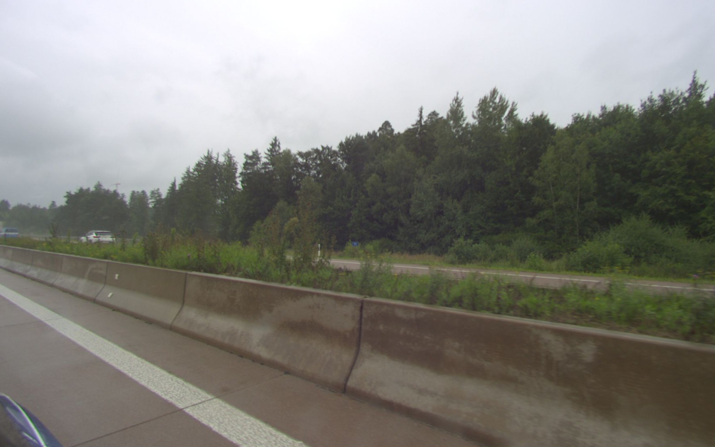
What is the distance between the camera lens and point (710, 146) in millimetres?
33934

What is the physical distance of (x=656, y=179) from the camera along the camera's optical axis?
3559 cm

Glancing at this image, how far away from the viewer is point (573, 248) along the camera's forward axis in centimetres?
3735

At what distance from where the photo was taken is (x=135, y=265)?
8.22m

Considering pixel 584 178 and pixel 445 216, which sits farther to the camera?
pixel 445 216

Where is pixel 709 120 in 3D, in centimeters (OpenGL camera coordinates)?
(3144, 893, -3667)

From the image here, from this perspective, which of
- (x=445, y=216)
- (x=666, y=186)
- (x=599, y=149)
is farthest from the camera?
(x=445, y=216)

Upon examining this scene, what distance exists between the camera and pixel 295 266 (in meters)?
6.77

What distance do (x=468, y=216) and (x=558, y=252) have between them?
1209 cm

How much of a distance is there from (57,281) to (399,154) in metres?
50.1

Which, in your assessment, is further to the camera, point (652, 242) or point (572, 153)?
point (572, 153)

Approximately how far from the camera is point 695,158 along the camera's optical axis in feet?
111

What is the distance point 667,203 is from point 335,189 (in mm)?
43996

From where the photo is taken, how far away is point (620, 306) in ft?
10.9

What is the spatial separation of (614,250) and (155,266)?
79.7 feet

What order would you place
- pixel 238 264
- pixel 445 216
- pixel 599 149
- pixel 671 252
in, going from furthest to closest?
pixel 445 216 > pixel 599 149 > pixel 671 252 > pixel 238 264

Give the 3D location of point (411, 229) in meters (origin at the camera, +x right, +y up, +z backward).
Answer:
(7.09, -0.83, -54.20)

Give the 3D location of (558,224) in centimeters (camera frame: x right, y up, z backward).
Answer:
(1885, -6, -3871)

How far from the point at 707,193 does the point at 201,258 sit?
3937 centimetres

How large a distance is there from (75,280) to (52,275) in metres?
2.18

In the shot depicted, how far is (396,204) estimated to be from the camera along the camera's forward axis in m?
55.2

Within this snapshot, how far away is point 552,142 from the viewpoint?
43636 millimetres
